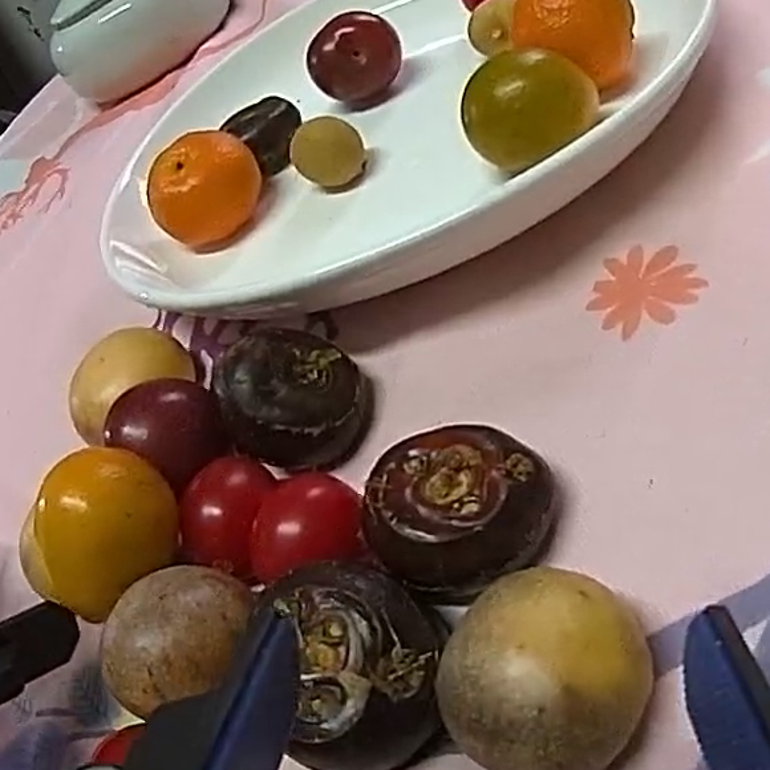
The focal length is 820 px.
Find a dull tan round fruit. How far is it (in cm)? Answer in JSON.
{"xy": [170, 640], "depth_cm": 16.4}
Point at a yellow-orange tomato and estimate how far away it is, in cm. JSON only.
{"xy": [104, 533], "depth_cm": 17.6}
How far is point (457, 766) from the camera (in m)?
0.158
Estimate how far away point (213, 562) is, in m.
0.194
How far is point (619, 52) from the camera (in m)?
0.249
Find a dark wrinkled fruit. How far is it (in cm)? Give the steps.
Position in the image: (457, 502)
Edges: (376, 555), (540, 458)
Size in pixels = √((540 − 376)² + (555 − 458)²) = 191 px
Real size ≈ 4.1 cm
Distance = focal length × real size ÷ size in pixels = 820 × 4.1 ÷ 191 = 17.6 cm
